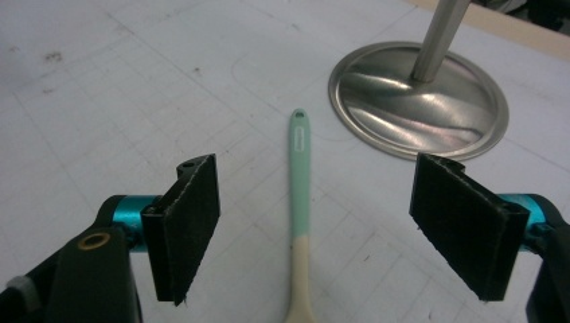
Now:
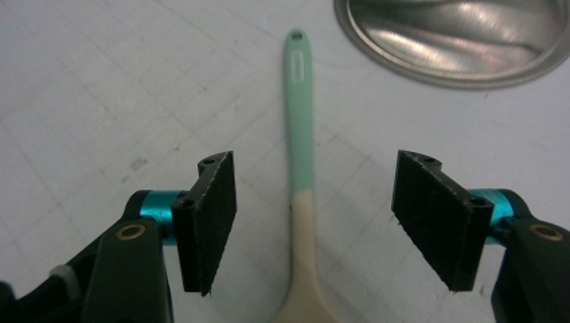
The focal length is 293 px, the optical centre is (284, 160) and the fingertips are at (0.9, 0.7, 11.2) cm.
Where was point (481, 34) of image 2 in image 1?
[437, 119]
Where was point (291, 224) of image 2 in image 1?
[291, 260]
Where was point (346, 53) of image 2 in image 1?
[336, 129]
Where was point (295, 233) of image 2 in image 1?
[294, 267]
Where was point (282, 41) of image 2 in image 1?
[288, 117]
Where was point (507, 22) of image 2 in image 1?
[456, 111]
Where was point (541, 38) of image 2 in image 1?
[482, 124]
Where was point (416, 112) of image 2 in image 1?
[387, 178]
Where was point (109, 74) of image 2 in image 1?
[152, 135]
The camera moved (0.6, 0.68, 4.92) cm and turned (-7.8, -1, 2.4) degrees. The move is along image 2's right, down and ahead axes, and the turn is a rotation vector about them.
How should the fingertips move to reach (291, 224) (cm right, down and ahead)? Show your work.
Match in image 1: (291, 260)
Lens distortion: small
With the camera's turn undone = (291, 260) rotated by (7.8, 1, -2.4) degrees = (299, 217)
Parallax in x = 299 − 291 = 8 px, too small to triangulate
Depth by eye ≈ 13.1 cm
Right of the camera = (x − centre x) × depth / focal length = (291 − 284) × 13.1 / 293 = 0.3 cm
Down from the camera = (y − centre y) × depth / focal length = (224 − 160) × 13.1 / 293 = 2.9 cm
Offset = (right, down, depth) − fingertips = (0.3, 2.9, 13.1) − (0.9, 0.7, 11.2) = (-0.6, 2.2, 1.9) cm
Is that point where the fingertips would close? no
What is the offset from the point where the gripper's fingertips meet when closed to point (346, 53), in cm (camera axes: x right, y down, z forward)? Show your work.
Match in image 1: (336, 129)
Lens distortion: small
With the camera's turn undone = (336, 129) rotated by (7.8, 1, -2.4) degrees = (340, 85)
Parallax in y = 85 − 53 = 32 px
Pixels from centre = 85 − 160 = -75 px
Depth = (focal length × move down − pixels from centre × move ahead) / parallax = (293 × 0.68 − (-75) × 4.92) / 32 = (199.24 − (-369)) / 32 = 568.24 / 32 = 17.8 cm
Right of the camera = (x − centre x) × depth / focal length = (346 − 284) × 17.8 / 293 = 3.8 cm
Down from the camera = (y − centre y) × depth / focal length = (53 − 160) × 17.8 / 293 = -6.5 cm
Offset = (right, down, depth) − fingertips = (3.8, -6.5, 17.8) − (0.9, 0.7, 11.2) = (2.9, -7.2, 6.6) cm
Is that point where the fingertips would close? no
